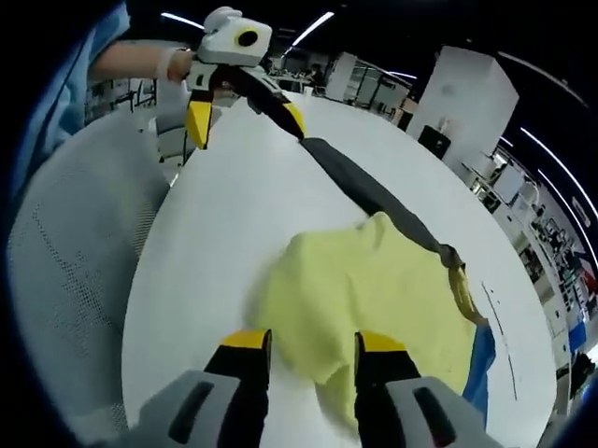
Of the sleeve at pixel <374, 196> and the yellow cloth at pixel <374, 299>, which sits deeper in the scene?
The sleeve.

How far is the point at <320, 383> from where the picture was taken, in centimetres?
12.5 centimetres.

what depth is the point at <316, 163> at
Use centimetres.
38.8 centimetres.

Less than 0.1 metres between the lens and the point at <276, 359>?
No.

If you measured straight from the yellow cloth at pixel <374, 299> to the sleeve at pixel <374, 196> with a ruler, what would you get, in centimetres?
22.7 centimetres.

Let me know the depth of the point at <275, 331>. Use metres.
0.137 metres.

